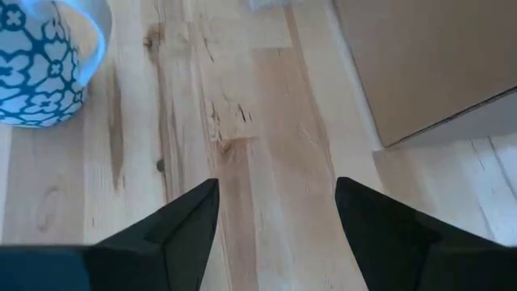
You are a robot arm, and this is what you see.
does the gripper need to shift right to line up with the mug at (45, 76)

No

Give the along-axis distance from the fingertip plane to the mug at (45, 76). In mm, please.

45

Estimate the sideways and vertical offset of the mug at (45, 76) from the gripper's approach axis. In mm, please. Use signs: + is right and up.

-123, 42

